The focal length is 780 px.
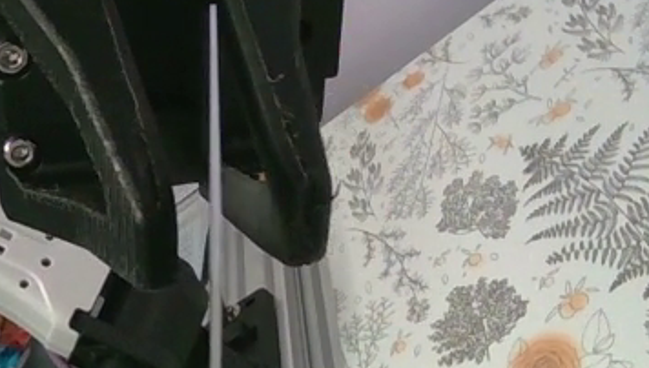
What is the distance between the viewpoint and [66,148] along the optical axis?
0.499 ft

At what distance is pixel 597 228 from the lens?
1.545 ft

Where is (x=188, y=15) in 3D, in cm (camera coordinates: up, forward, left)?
(3.6, 16.2, 2.9)

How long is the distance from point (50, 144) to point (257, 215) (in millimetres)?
49

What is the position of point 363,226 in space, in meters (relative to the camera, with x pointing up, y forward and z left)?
(-0.032, 0.608, -0.027)

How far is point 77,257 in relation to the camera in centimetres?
46.0

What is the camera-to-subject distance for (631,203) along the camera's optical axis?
0.468 metres

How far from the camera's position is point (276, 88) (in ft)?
0.401

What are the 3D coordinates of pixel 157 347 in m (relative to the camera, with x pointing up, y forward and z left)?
(-0.096, 0.455, 0.099)

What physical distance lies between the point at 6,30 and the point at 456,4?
63.0 cm

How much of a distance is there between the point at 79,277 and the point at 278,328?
18.1cm

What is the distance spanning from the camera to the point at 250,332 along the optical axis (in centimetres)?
59.1

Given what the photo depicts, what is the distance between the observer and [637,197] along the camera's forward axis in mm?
468

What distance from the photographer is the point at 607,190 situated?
0.483m

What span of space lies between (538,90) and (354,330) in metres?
0.214

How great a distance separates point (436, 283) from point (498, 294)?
48 millimetres

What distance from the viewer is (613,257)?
1.485 feet
